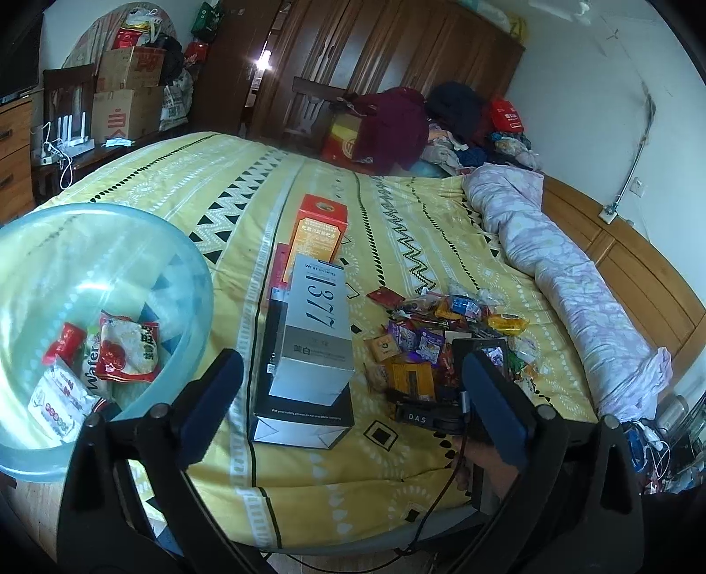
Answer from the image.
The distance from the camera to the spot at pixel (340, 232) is 39.3 centimetres.
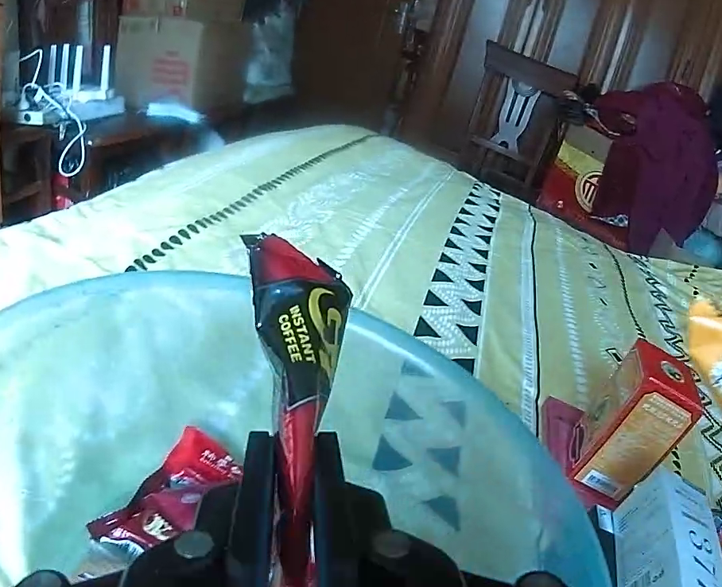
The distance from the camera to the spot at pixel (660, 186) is 144.5 centimetres.
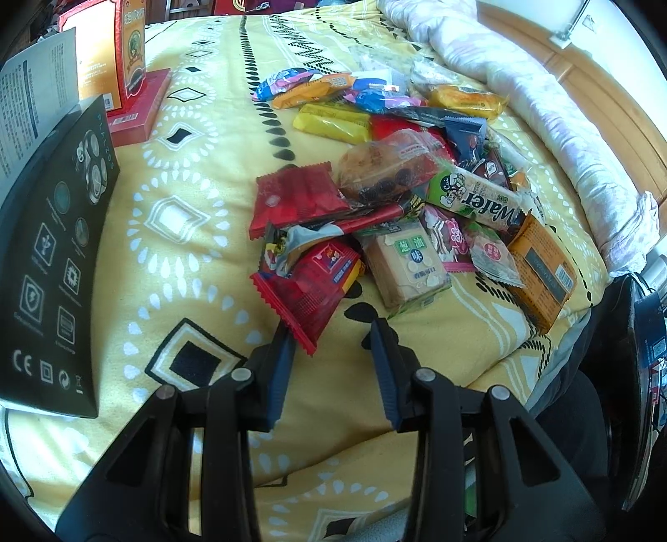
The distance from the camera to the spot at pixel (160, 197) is 14.1 centimetres.
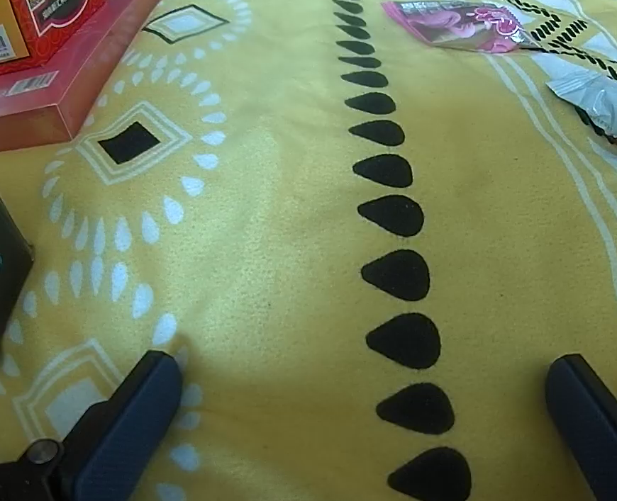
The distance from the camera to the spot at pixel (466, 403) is 9.0 centimetres.
